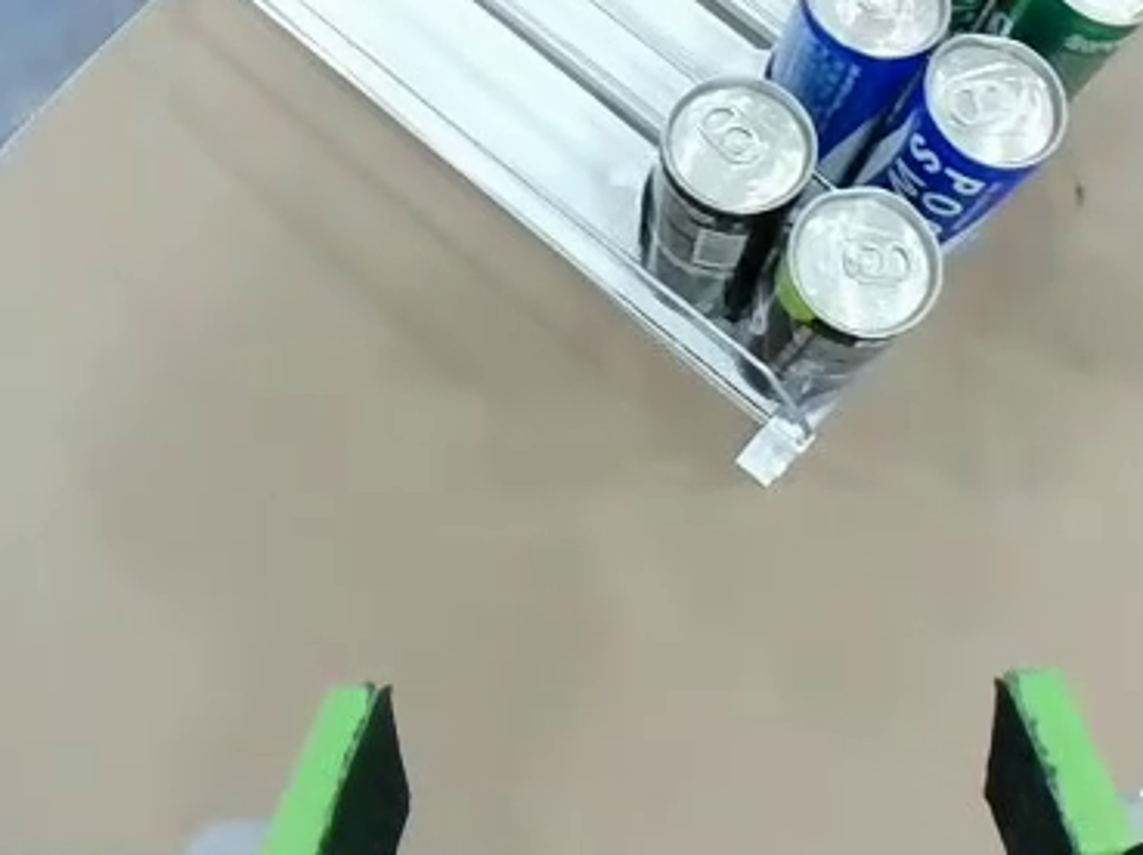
i need the depth for the dark can at (738, 144)
36.7 cm
Is the dark can at (738, 144) more than 10 cm wide, edge to edge?
no
